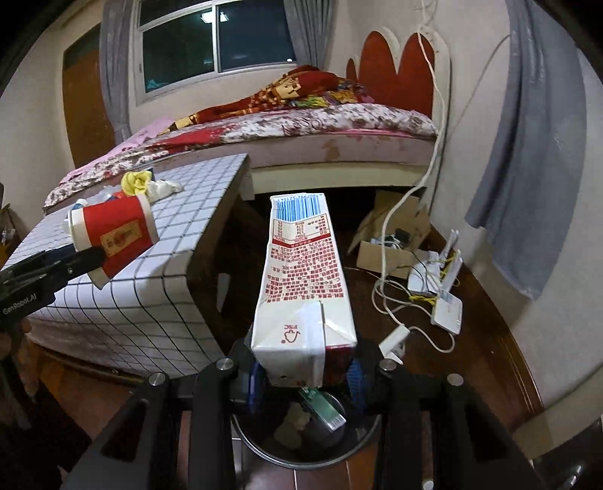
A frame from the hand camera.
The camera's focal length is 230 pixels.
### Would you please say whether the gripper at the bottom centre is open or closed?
Closed around a carton

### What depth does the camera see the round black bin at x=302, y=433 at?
The distance from the camera to the round black bin at x=302, y=433 is 42 cm.

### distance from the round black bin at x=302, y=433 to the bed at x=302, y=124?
Measured in 3D, the distance from the round black bin at x=302, y=433 to the bed at x=302, y=124 is 87 cm.

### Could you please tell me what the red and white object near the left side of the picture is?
A paper cup

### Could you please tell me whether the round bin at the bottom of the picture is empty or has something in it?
The bin has some items in it.

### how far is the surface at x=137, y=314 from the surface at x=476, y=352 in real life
Measured point to point, the surface at x=476, y=352 and the surface at x=137, y=314 are 85 cm apart.

